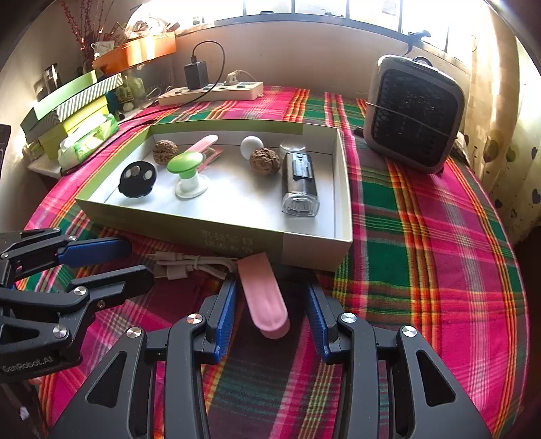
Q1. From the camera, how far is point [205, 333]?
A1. around 0.074 metres

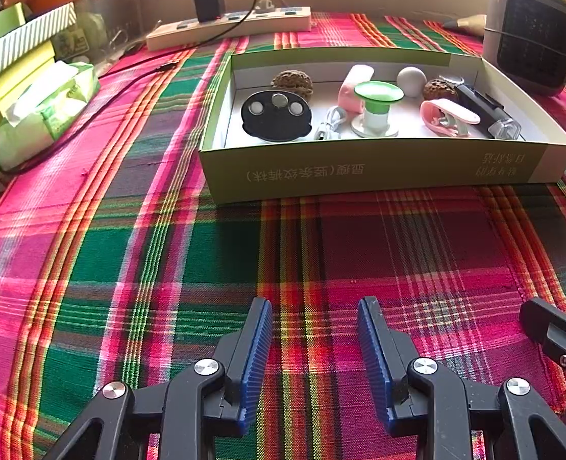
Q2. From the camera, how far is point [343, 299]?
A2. around 0.132 metres

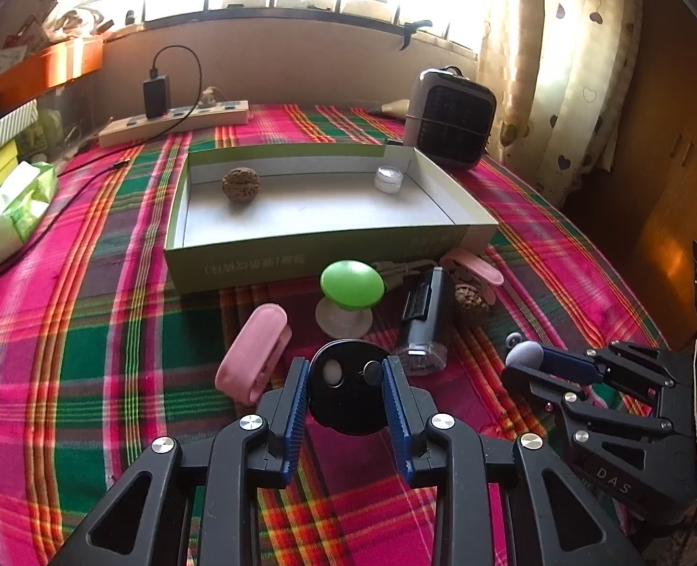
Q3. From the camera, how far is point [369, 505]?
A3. around 0.103 metres

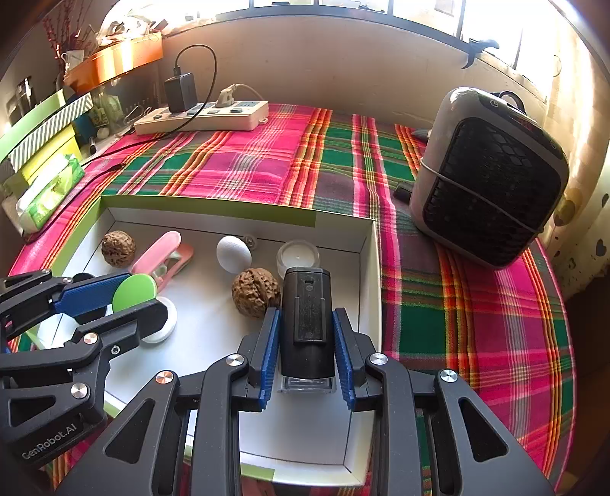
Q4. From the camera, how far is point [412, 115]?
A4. around 0.377 metres

